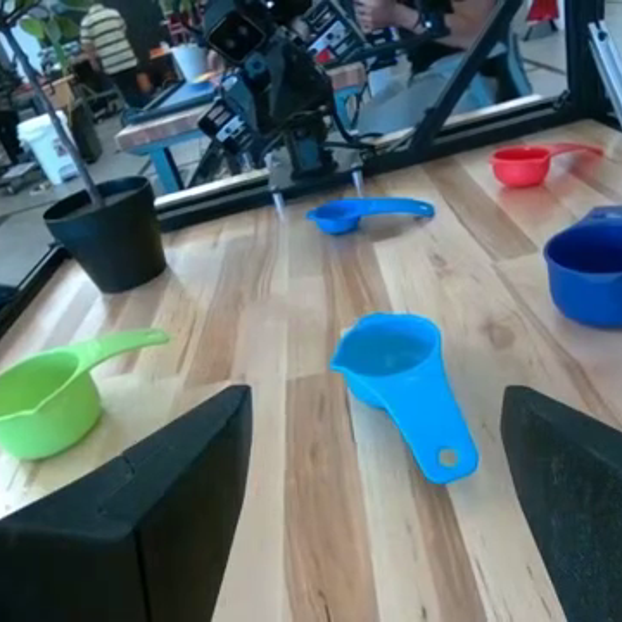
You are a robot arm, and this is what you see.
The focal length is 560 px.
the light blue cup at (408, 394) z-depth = 30.9 cm.
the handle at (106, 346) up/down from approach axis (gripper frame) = Down by 10.7 cm.
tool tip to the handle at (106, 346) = 35.2 cm.
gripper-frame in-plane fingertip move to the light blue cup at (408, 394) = Right by 3.1 cm, down by 9.1 cm.
